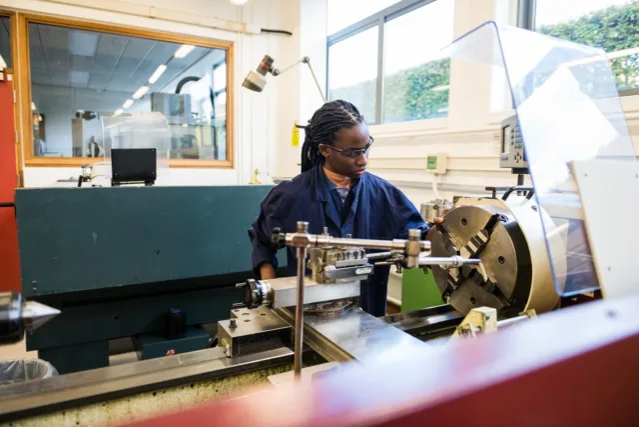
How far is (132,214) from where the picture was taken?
187 cm

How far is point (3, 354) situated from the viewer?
2369 mm

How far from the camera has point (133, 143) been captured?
353 centimetres

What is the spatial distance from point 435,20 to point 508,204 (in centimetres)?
230

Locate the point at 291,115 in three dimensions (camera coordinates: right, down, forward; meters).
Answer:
(-0.26, -0.91, 3.86)

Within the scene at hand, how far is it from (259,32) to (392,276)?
255 centimetres

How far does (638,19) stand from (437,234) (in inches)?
62.6

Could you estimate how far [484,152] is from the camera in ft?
7.39

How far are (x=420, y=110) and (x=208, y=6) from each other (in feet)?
7.04

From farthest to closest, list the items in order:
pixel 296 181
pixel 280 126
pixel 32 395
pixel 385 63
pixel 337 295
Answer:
pixel 280 126, pixel 385 63, pixel 296 181, pixel 337 295, pixel 32 395

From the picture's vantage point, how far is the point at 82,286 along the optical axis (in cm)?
178

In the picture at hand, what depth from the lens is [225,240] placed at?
2100 mm

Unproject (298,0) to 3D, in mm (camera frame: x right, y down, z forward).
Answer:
(-193, -1913, 3750)

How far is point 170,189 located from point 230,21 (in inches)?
94.9

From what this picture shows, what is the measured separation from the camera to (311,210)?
1412 millimetres

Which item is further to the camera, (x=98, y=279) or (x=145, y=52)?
(x=145, y=52)

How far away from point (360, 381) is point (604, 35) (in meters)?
2.32

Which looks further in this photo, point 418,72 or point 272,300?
point 418,72

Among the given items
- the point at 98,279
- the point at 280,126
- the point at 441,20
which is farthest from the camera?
the point at 280,126

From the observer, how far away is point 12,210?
2588 mm

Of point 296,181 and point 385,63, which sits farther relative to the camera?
point 385,63

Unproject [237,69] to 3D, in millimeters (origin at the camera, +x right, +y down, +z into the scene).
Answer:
(-761, -1328, 3852)

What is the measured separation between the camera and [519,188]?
115 cm
